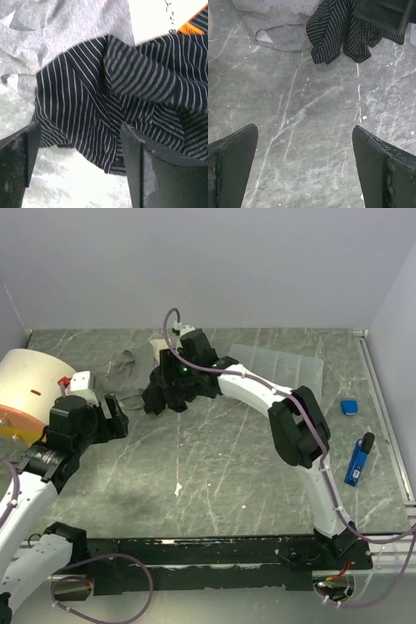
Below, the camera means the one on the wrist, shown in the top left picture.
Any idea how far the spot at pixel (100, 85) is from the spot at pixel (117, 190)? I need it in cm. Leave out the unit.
14

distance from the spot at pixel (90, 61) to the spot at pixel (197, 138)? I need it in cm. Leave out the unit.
13

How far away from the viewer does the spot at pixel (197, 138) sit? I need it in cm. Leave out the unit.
19

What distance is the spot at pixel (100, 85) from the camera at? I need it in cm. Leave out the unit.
16

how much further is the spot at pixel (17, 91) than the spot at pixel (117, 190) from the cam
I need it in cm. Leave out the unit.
4

